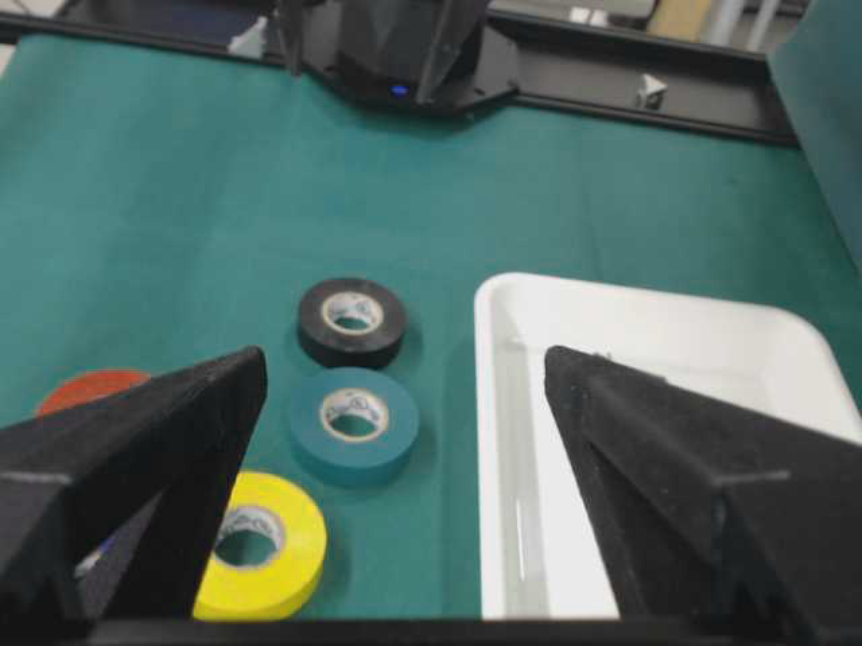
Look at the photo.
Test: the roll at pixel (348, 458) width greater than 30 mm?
yes
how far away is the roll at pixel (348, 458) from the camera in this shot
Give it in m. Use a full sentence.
The distance between the lens and the roll at pixel (348, 458) is 0.442 m.
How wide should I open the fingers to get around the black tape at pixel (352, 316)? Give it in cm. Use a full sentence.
From the image, the width of the black tape at pixel (352, 316) is estimated at 6.2 cm.
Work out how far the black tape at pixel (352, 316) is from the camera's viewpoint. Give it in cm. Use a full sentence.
The depth of the black tape at pixel (352, 316) is 52.4 cm.
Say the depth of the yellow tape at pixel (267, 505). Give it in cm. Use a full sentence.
The depth of the yellow tape at pixel (267, 505) is 41.4 cm.
